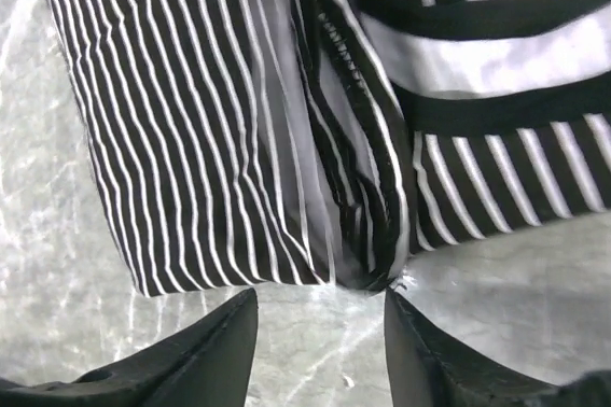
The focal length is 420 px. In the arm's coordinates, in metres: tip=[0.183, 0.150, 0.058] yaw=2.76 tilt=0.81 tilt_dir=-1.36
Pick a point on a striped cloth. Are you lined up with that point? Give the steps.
Striped cloth: at (297, 138)
Where the gripper would land, going straight down: (351, 283)
Gap right in the image ≈ -0.021 m
Gap up in the image ≈ 0.056 m
Image right, in the arm's axes = (cos(yaw), sin(yaw)) = (cos(2.76), sin(2.76)) = (-0.928, 0.372)
Image up, in the arm's axes = (-sin(yaw), cos(yaw)) = (-0.372, -0.928)
Move = gap right × image right + gap up × image up = -0.021 × (-0.928, 0.372) + 0.056 × (-0.372, -0.928) = (-0.001, -0.060) m
Target = tip + move = (0.183, 0.150) + (-0.001, -0.060) = (0.182, 0.090) m
Length of the move = √((-0.001)² + (-0.060)²) = 0.060 m
Lined up (within 0.02 m)? 0.060 ≥ 0.02, so no
